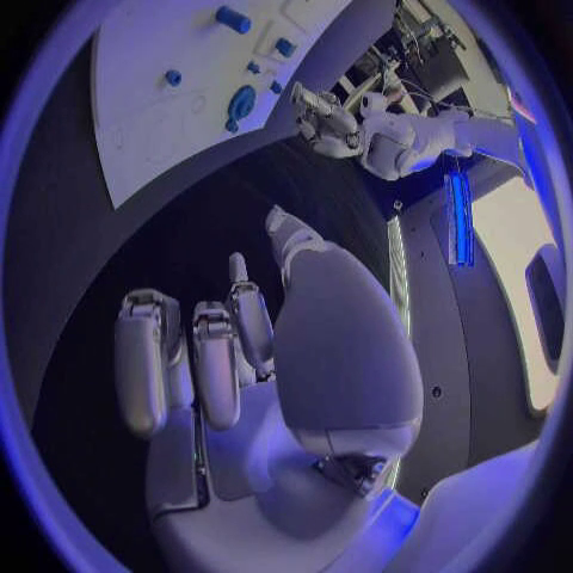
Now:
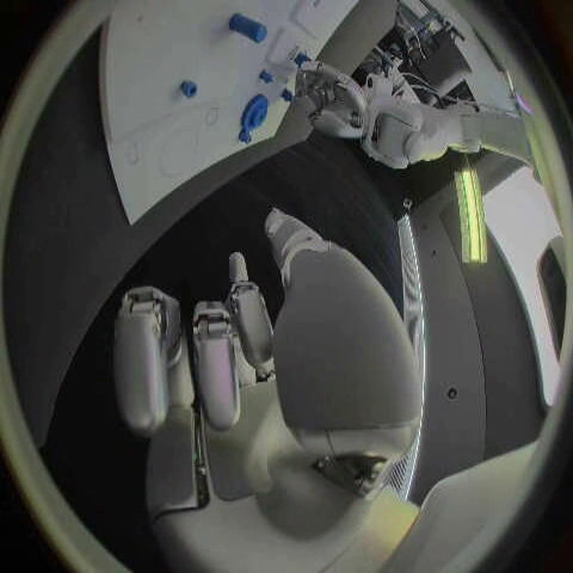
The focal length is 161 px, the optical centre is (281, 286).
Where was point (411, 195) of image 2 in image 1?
[401, 196]
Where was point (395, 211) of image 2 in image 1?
[385, 212]
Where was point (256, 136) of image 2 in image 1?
[243, 126]
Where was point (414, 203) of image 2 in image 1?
[404, 205]
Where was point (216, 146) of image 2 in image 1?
[202, 134]
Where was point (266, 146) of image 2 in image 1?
[255, 136]
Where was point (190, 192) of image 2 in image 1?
[175, 180]
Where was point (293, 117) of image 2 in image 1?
[282, 109]
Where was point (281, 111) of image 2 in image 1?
[270, 103]
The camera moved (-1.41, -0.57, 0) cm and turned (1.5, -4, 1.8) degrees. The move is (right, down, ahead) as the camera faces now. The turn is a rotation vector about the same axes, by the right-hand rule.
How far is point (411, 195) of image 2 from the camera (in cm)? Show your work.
In image 1: (401, 196)
Lens distortion: too large to triangulate
Estimated depth ≈ 211.8 cm
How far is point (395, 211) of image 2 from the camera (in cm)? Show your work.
In image 1: (385, 212)
Lens distortion: too large to triangulate
Estimated depth ≈ 241.7 cm
